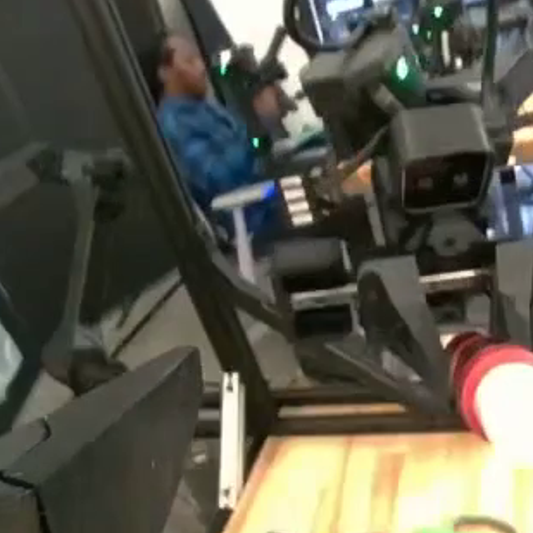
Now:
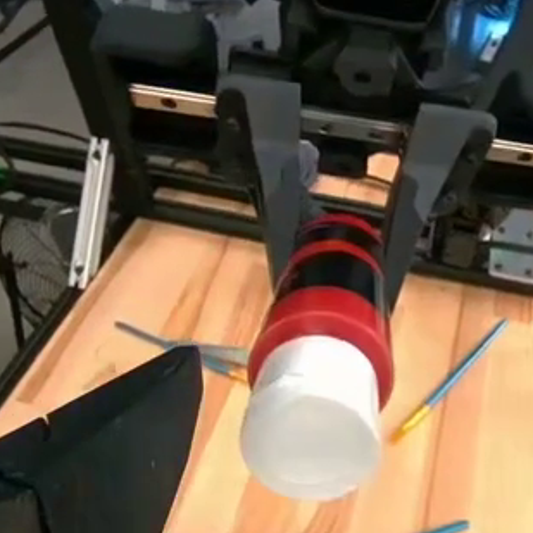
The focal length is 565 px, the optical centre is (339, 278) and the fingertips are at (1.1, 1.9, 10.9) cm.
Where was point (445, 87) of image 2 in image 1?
[507, 237]
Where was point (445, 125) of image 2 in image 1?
[518, 251]
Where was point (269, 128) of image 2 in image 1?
[401, 290]
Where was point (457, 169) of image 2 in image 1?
out of view
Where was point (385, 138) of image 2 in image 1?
[474, 282]
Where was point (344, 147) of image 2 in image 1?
[445, 301]
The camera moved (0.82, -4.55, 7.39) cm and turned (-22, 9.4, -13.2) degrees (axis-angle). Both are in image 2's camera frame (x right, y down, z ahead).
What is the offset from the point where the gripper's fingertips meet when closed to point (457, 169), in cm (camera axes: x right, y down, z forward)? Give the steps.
In image 1: out of view, so can't triangulate
Depth ≈ 20.6 cm
Right of the camera = (x - centre x) × depth / focal length = (457 - 339) × 20.6 / 565 = 4.3 cm
Down from the camera = (y - centre y) × depth / focal length = (169 - 278) × 20.6 / 565 = -4.0 cm
Offset = (right, down, depth) - fingertips = (4.3, -4.0, 20.6) - (1.1, 1.9, 10.9) = (3.2, -5.9, 9.7) cm
Between the fingers? no
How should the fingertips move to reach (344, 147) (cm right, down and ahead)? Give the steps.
In image 1: (445, 301)
Lens distortion: small
With the camera's turn undone = (445, 301) rotated by (22, -9.4, 13.2) degrees = (371, 93)
Parallax in y = 93 - 147 = -54 px
Pixels from centre = 93 - 278 = -185 px
Depth = (focal length × move down - pixels from centre × move ahead) / parallax = (565 × (-4.55) - (-185) × 7.39) / (-54) = (-2570.75 - (-1367.15)) / (-54) = -1203.6 / (-54) = 22.3 cm
Right of the camera = (x - centre x) × depth / focal length = (344 - 339) × 22.3 / 565 = 0.2 cm
Down from the camera = (y - centre y) × depth / focal length = (147 - 278) × 22.3 / 565 = -5.2 cm
Offset = (right, down, depth) - fingertips = (0.2, -5.2, 22.3) - (1.1, 1.9, 10.9) = (-0.9, -7.1, 11.4) cm
Between the fingers? no
